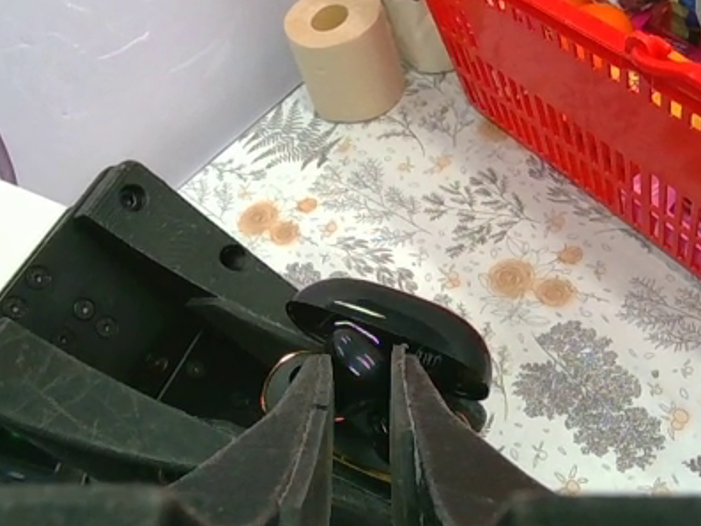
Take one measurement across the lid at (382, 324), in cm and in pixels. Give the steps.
True size: about 4.9 cm
Edge pixels: (300, 291), (492, 369)
Size in the image = sqrt((492 - 300)^2 + (369 - 291)^2) = 207 px
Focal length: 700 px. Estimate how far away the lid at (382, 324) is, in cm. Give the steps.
Distance from the camera = focal length * true size / size in the image = 700 * 4.9 / 207 = 16.6 cm
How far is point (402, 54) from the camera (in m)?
0.768
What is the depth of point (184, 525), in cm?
4.1
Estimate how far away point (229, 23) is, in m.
0.784
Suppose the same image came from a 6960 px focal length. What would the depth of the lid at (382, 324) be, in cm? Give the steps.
Distance from the camera = focal length * true size / size in the image = 6960 * 4.9 / 207 = 164.8 cm
